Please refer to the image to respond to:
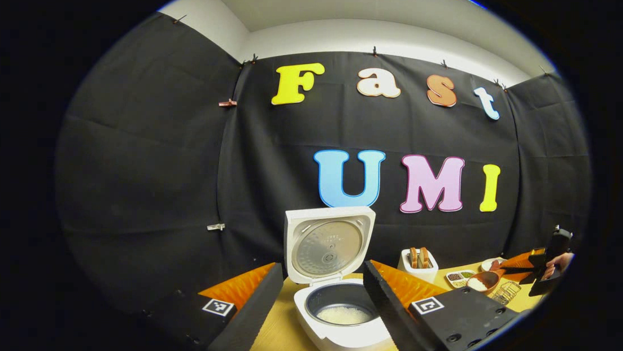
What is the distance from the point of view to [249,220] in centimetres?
85.9

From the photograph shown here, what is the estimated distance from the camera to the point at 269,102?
891 mm

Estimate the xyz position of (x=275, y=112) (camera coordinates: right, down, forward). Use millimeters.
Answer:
(-190, -372, 879)

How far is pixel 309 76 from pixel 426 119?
68.0 cm

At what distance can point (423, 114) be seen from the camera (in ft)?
2.47

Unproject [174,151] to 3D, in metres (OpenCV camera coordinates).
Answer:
(-0.574, -0.119, 0.595)

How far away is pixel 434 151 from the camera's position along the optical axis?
72.5 cm

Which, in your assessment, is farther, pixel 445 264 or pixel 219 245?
pixel 219 245

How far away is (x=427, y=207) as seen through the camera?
70.2 centimetres

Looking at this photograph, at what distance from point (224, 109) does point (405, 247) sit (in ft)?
4.09

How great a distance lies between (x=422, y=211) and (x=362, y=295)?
525 mm

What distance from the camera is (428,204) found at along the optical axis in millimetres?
700

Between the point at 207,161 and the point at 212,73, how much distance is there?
1.818ft

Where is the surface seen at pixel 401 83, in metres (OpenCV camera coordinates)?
(0.486, -0.580, 0.787)

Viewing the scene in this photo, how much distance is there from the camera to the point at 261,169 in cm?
86.2

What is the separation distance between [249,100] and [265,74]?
225 mm

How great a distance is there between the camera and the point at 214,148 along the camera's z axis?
83.1 cm

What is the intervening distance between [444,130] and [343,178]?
61.2cm

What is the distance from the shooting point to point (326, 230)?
0.40 metres

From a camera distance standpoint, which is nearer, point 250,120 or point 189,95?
point 189,95
